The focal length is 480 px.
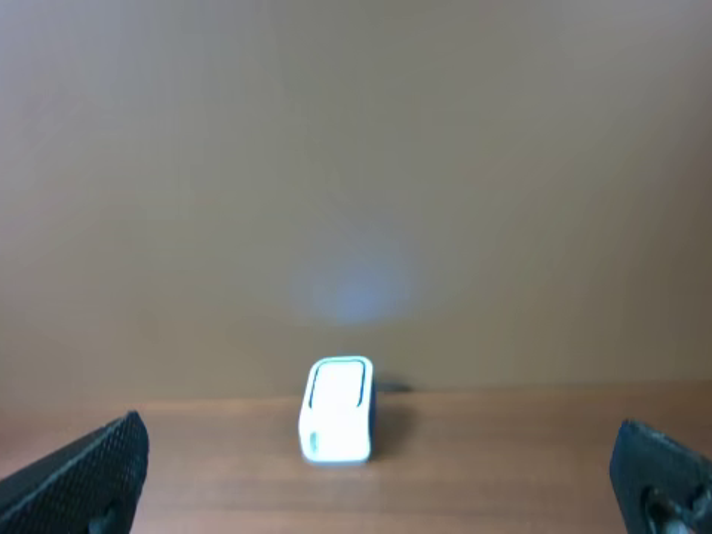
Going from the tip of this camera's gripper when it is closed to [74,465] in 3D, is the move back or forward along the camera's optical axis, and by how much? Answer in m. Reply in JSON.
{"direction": "back", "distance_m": 0.019}

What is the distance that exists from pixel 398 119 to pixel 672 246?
15.22 inches

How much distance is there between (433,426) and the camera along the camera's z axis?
649 mm

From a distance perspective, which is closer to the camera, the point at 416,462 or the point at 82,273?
the point at 416,462

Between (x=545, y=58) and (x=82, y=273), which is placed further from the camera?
(x=82, y=273)

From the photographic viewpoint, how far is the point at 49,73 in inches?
26.33

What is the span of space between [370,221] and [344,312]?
5.68 inches

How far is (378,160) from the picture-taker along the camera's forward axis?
62.6 centimetres

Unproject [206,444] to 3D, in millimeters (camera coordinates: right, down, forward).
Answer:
(-212, 254, 698)

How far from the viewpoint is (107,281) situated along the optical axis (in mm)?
772

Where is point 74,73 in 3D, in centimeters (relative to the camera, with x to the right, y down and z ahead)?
(-37.8, -26.1, 66.2)

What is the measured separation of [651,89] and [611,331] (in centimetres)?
31.4

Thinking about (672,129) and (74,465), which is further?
(672,129)

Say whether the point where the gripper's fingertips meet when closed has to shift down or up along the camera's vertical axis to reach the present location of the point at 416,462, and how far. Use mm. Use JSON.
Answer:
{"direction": "down", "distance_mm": 207}

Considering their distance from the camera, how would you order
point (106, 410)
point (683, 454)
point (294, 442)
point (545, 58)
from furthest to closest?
1. point (106, 410)
2. point (294, 442)
3. point (545, 58)
4. point (683, 454)

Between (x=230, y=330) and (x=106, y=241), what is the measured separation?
23.0cm

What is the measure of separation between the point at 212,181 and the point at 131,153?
123mm

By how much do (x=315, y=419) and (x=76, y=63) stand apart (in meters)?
0.57

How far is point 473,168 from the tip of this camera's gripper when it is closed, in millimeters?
555

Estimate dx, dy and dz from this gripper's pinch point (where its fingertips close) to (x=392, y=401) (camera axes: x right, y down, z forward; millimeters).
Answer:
(51, 167, 626)

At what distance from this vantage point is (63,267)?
0.78 meters

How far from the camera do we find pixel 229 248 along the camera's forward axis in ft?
2.34

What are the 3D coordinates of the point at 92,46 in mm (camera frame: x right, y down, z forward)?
(-345, -289, 643)

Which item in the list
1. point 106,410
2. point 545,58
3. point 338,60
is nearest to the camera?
point 545,58

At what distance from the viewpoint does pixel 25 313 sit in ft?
2.70

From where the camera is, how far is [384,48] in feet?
1.88

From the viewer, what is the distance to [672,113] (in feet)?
1.77
